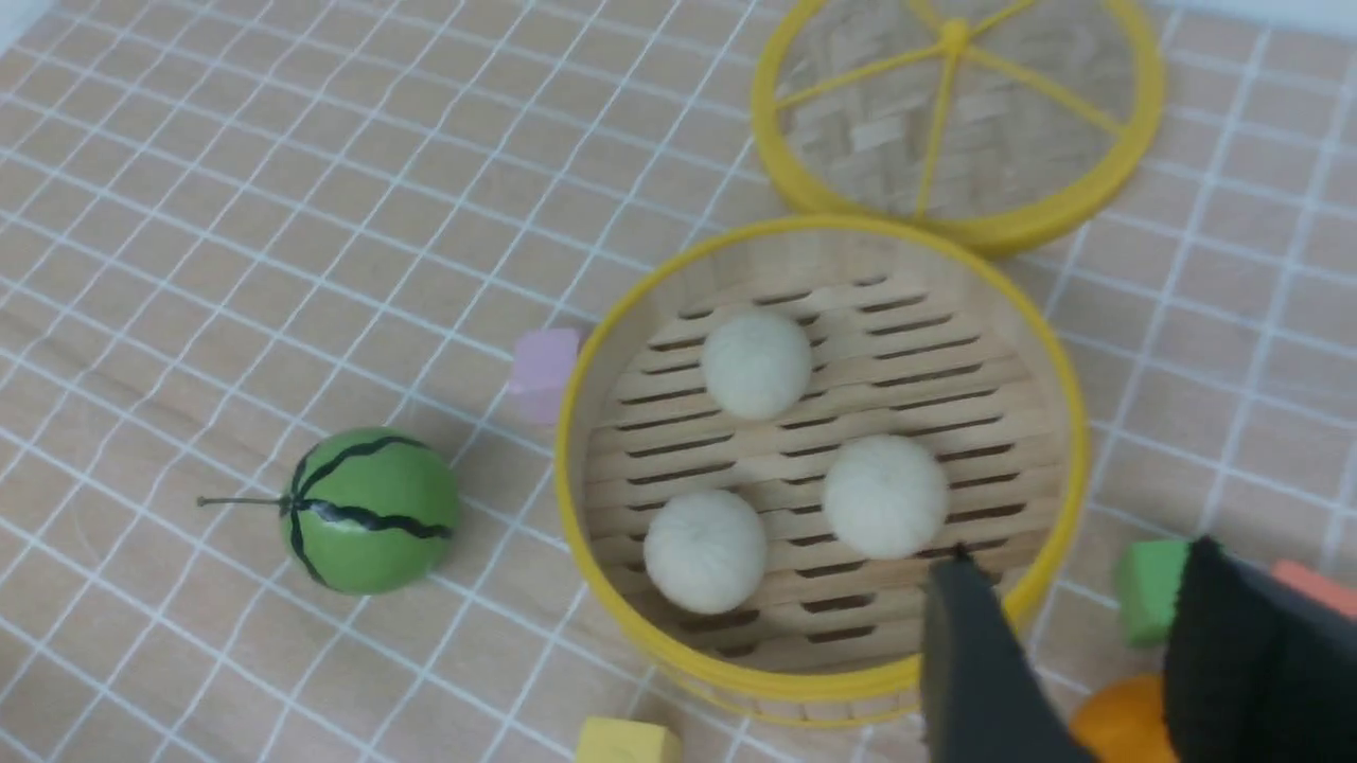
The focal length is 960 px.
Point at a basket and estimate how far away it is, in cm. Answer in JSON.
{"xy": [945, 372], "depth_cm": 44.7}
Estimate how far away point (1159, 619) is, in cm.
36.8
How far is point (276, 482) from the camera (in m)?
0.52
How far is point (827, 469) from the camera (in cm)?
42.8
